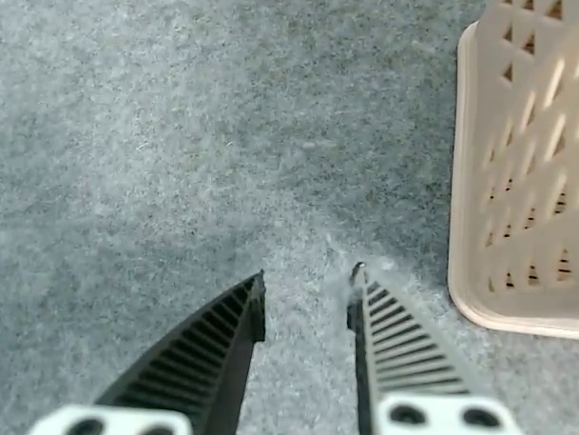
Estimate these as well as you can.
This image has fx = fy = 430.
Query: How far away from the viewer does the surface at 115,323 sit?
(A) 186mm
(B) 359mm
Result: A
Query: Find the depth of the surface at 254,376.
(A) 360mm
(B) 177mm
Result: B
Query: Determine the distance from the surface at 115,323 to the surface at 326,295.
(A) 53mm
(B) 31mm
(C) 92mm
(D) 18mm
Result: C
